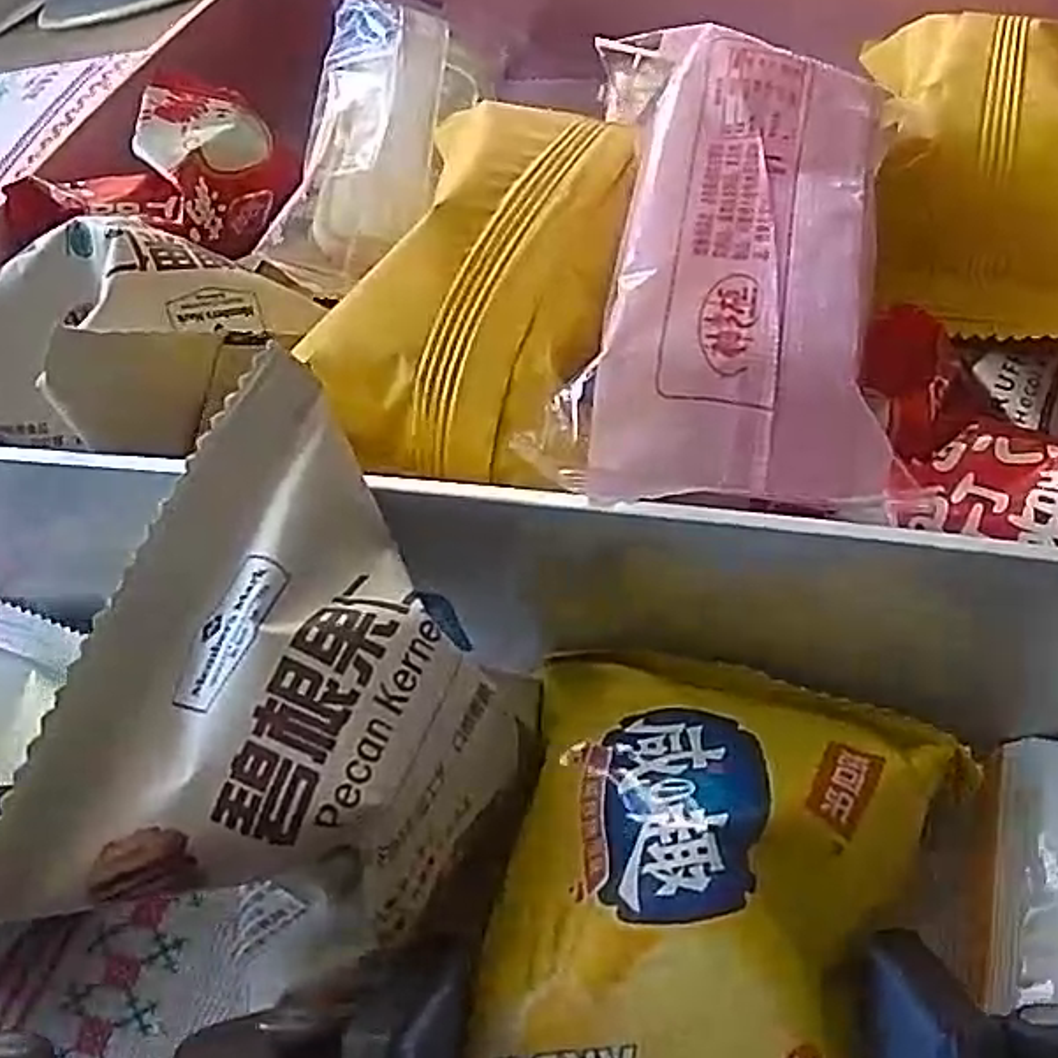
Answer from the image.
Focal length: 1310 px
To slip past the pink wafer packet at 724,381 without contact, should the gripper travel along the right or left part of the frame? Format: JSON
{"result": "left"}
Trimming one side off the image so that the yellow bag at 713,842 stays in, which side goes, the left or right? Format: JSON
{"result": "left"}
